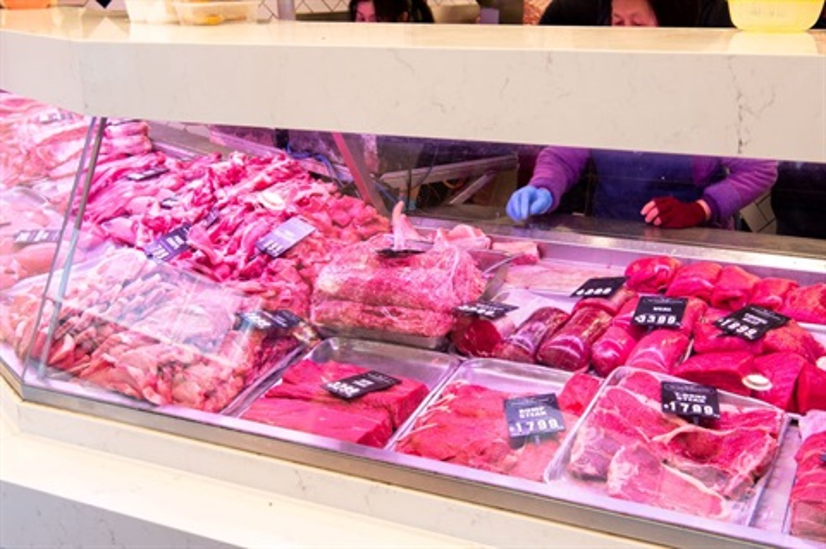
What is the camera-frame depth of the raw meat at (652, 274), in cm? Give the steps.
Edges: (624, 271), (676, 271)
Actual size parallel to the image plane ≈ 15.1 cm
Size in the image = 676 − 624 = 52 px
Focal length ≈ 870 px
Distance from the camera = focal length × actual size / size in the image = 870 × 15.1 / 52 = 252.6 cm
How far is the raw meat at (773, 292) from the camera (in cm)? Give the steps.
Edges: (748, 303), (798, 284)
Actual size parallel to the image plane ≈ 14.6 cm
Size in the image = √((798 − 748)² + (303 − 284)²) = 53 px
Distance from the camera = focal length × actual size / size in the image = 870 × 14.6 / 53 = 239.7 cm
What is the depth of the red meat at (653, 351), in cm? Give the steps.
Edges: (630, 352), (687, 352)
Actual size parallel to the image plane ≈ 14.2 cm
Size in the image = 687 − 630 = 57 px
Distance from the camera = focal length × actual size / size in the image = 870 × 14.2 / 57 = 216.7 cm
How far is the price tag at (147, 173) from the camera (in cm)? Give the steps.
Edges: (127, 179), (169, 169)
Actual size parallel to the image plane ≈ 17.0 cm
Size in the image = √((169 − 127)² + (179 − 169)²) = 43 px
Distance from the camera = focal length × actual size / size in the image = 870 × 17.0 / 43 = 344.0 cm
